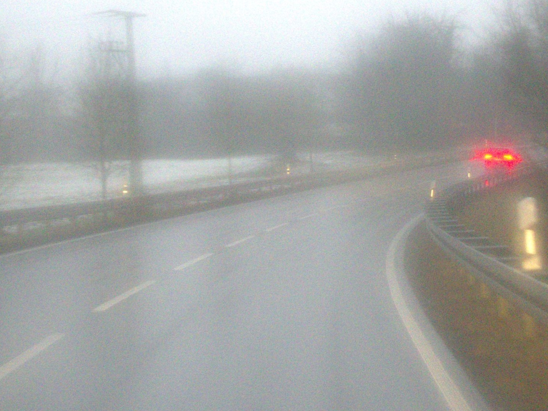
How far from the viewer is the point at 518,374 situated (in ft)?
34.0

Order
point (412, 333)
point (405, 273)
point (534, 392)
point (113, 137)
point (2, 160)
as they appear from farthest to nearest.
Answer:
point (113, 137) > point (2, 160) > point (405, 273) > point (412, 333) > point (534, 392)

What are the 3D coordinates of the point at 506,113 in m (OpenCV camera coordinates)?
(1.78, -0.70, 9.91)

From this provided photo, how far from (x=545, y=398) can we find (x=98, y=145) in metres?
41.4

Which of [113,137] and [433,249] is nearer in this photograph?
[433,249]

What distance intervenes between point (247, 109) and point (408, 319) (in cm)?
5026

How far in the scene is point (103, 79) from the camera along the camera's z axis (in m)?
49.2

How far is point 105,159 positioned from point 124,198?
597 inches

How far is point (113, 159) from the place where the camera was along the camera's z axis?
164ft

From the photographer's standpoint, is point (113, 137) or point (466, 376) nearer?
point (466, 376)

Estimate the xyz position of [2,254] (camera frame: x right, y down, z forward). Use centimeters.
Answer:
(-518, 92, 2485)

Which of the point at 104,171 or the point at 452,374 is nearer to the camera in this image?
the point at 452,374

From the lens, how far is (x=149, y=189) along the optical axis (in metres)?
35.2

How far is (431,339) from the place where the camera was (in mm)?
12848

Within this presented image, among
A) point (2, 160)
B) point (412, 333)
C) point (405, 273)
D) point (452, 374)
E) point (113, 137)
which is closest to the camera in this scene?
point (452, 374)

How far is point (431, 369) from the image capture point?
407 inches

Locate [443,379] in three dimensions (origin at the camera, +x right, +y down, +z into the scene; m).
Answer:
(1.31, 1.33, 10.05)

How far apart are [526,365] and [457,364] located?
595 millimetres

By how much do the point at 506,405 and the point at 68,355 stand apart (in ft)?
12.9

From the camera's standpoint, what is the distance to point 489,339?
12.5 meters

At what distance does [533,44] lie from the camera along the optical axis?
35.0 metres

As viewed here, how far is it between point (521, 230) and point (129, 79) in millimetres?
41281

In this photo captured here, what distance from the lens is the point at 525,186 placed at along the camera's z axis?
9925 mm
